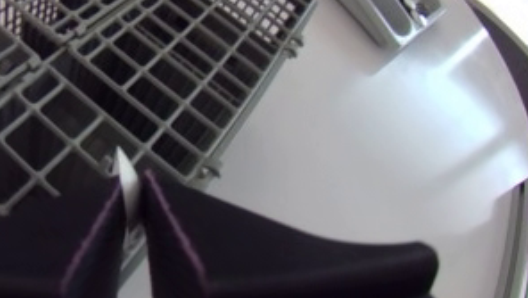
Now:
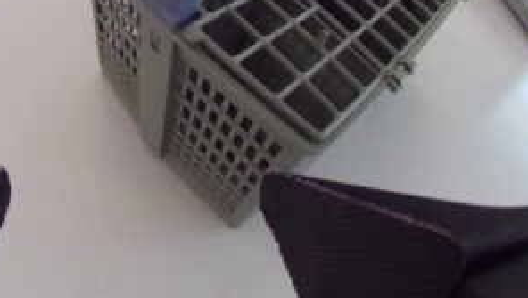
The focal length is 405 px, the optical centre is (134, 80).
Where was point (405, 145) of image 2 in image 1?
[239, 190]
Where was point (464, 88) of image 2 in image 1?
[302, 115]
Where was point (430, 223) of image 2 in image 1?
on the gripper
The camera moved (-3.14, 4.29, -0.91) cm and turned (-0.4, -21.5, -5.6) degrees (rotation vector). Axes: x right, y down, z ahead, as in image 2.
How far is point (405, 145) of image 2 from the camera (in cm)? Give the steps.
Match in image 1: (239, 190)
Lens distortion: too large to triangulate
Depth by eye ≈ 24.1 cm
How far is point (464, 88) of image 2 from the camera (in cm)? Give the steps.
Match in image 1: (302, 115)
Lens distortion: too large to triangulate
Depth by eye ≈ 27.0 cm
